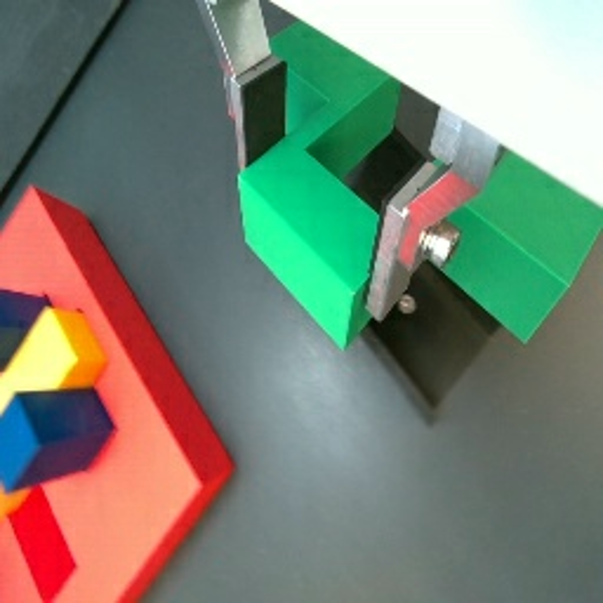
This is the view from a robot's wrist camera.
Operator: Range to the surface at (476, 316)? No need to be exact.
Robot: About 236 mm.
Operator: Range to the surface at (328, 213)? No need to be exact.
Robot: About 157 mm.
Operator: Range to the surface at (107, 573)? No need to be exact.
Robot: About 239 mm.
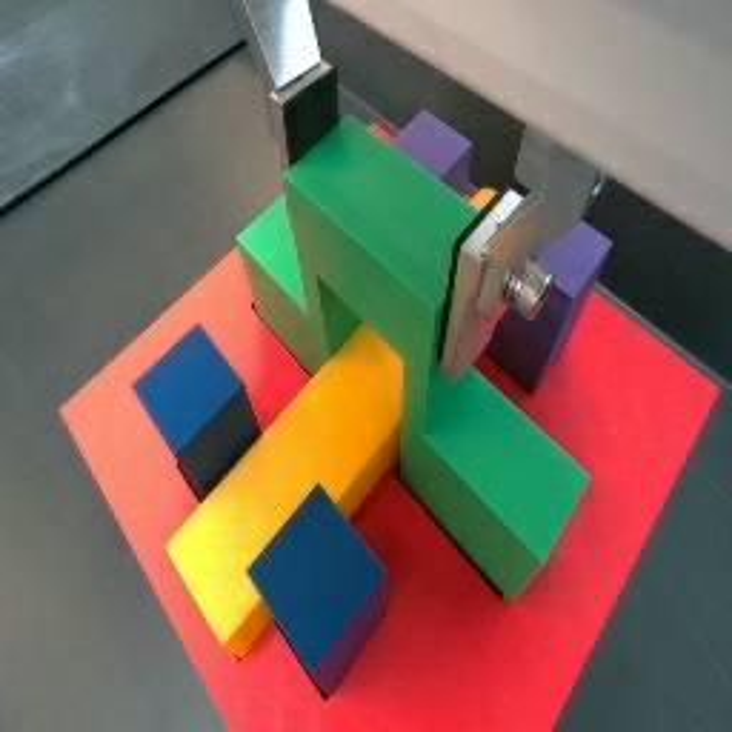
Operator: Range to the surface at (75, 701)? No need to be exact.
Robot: About 217 mm.
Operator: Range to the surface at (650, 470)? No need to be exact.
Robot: About 197 mm.
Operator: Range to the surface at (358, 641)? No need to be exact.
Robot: About 155 mm.
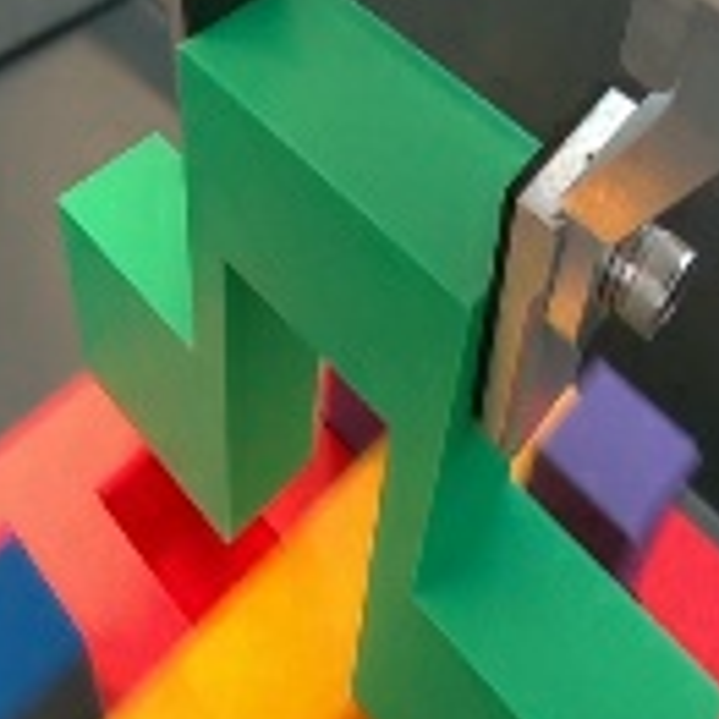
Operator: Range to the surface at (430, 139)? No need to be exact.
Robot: About 127 mm.
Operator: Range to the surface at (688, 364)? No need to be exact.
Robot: About 338 mm.
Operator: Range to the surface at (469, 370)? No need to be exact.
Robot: About 119 mm.
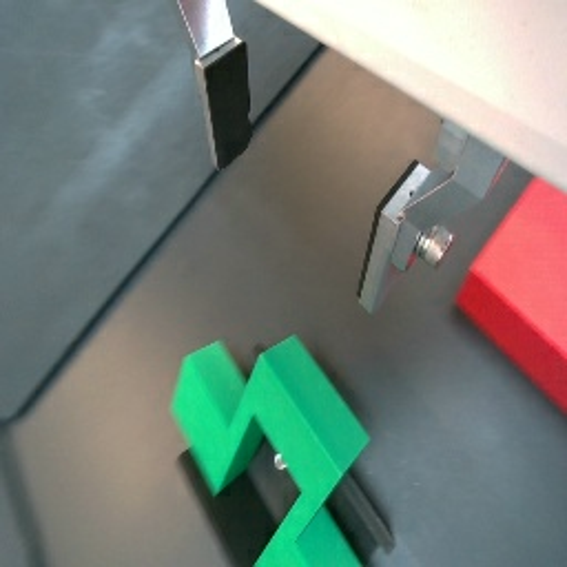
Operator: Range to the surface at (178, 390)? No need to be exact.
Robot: About 249 mm.
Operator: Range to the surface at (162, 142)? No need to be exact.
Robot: About 320 mm.
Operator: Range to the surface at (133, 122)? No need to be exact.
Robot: About 311 mm.
